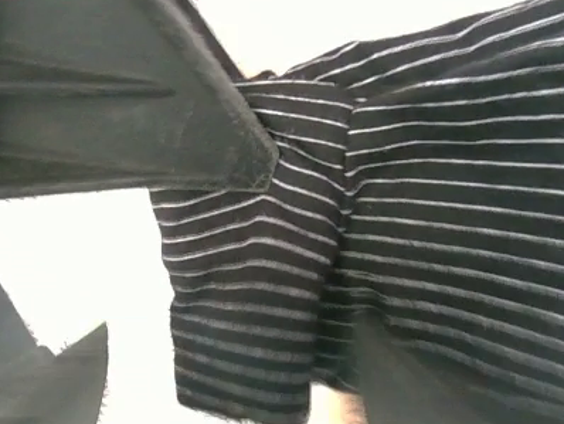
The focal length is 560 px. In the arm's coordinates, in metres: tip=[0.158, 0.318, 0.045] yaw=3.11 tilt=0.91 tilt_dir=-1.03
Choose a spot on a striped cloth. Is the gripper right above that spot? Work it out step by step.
Striped cloth: pixel (482, 186)
Where the gripper would land: (233, 328)
Error right in the picture ~ 0.056 m
Error up in the picture ~ 0.039 m
Picture right, in the arm's axes = (cos(yaw), sin(yaw)) = (cos(3.11), sin(3.11)) = (-1.000, 0.032)
Picture up, in the arm's axes = (-sin(yaw), cos(yaw)) = (-0.032, -1.000)
Move = error right * picture right + error up * picture up = 0.056 * (-1.000, 0.032) + 0.039 * (-0.032, -1.000) = (-0.057, -0.037) m
Target = tip + move = (0.158, 0.318) + (-0.057, -0.037) = (0.101, 0.281) m
Length of the move = sqrt((-0.057)**2 + (-0.037)**2) = 0.068 m
Lined up (within 0.02 m)? 0.068 >= 0.02, so no
